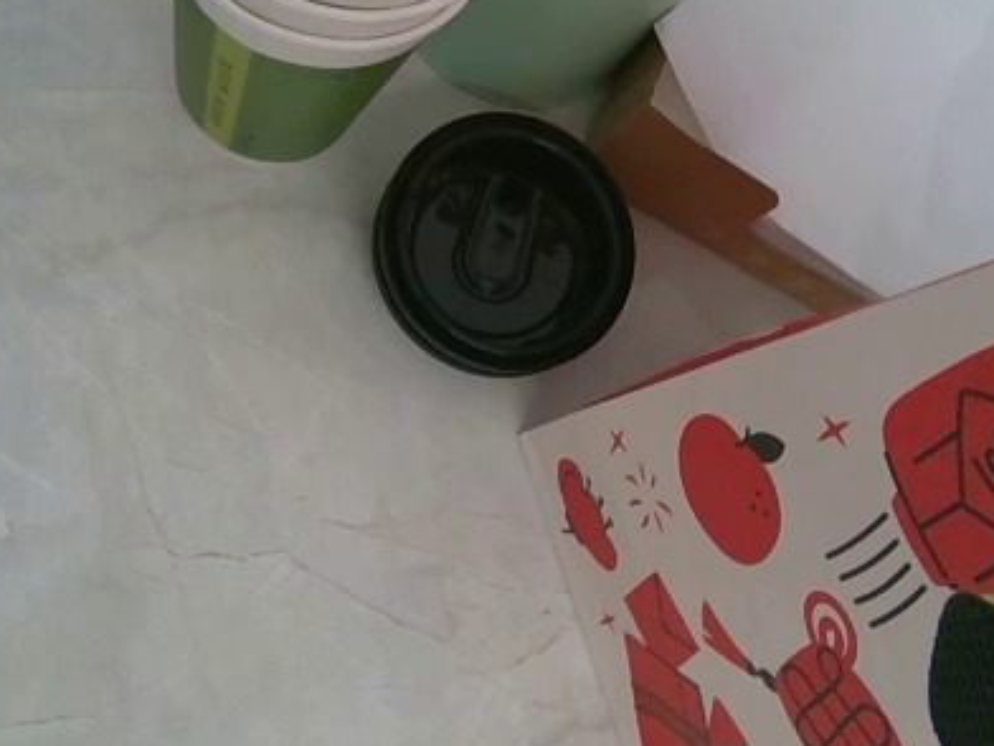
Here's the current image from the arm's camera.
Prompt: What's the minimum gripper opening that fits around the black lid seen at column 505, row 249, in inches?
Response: 3.6 inches

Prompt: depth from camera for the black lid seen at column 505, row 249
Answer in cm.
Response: 35.4 centimetres

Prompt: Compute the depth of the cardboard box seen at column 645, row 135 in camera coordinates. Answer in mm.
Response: 358 millimetres

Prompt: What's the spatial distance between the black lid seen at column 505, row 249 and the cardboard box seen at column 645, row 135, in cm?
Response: 6.5 centimetres

